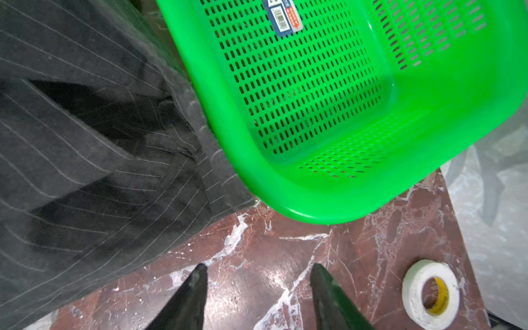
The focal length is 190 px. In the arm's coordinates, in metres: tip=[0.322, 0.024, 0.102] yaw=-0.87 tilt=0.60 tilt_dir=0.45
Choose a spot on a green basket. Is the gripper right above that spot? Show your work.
Green basket: pixel (340, 108)
Where the gripper would land: (239, 231)
Gap right in the picture ≈ 0.116 m
Gap up in the picture ≈ 0.127 m
Picture right, in the arm's axes = (cos(yaw), sin(yaw)) = (cos(-0.87), sin(-0.87)) = (0.645, -0.764)
Picture up, in the arm's axes = (-sin(yaw), cos(yaw)) = (0.764, 0.645)
Move = gap right * picture right + gap up * picture up = 0.116 * (0.645, -0.764) + 0.127 * (0.764, 0.645) = (0.172, -0.007) m
Goal = tip + move = (0.322, 0.024) + (0.172, -0.007) = (0.494, 0.017) m
Length of the move = sqrt(0.172^2 + (-0.007)^2) = 0.172 m
Lined up (within 0.02 m)? 0.172 >= 0.02, so no
